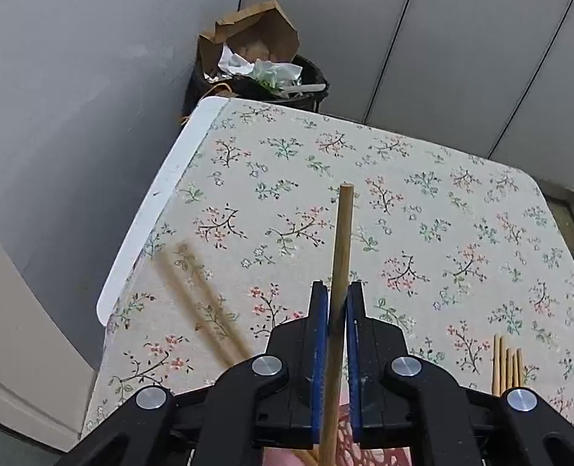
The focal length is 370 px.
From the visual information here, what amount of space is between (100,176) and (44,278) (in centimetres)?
16.3

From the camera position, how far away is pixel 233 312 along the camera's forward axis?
0.33m

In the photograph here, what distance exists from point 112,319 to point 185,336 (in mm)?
72

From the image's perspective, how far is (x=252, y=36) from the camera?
2.366 ft

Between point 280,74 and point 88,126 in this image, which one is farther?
point 280,74

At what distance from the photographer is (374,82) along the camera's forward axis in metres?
0.89

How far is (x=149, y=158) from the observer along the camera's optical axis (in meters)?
0.61

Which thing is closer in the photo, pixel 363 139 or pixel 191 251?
pixel 191 251

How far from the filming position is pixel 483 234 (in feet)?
1.46

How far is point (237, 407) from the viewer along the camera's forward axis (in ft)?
0.23

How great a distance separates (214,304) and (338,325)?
9.23 inches

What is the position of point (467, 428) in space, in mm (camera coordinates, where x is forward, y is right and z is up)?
(58, 33, -39)

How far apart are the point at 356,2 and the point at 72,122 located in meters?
0.69

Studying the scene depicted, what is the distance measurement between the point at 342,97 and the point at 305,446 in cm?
97.1

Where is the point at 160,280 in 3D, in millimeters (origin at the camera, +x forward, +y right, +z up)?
(328, -117, -45)

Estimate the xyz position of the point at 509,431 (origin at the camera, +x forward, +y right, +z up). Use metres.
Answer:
(0.055, 0.041, -0.040)

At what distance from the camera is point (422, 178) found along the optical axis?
49.4cm

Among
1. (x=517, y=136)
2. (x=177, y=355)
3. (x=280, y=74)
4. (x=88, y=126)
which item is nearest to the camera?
(x=177, y=355)

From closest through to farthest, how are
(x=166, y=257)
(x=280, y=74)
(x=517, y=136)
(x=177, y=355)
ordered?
1. (x=177, y=355)
2. (x=166, y=257)
3. (x=280, y=74)
4. (x=517, y=136)

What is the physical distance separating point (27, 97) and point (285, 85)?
452 mm

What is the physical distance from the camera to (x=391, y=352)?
8.5cm

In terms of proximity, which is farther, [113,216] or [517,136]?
[517,136]

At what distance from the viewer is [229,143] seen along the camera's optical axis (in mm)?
465
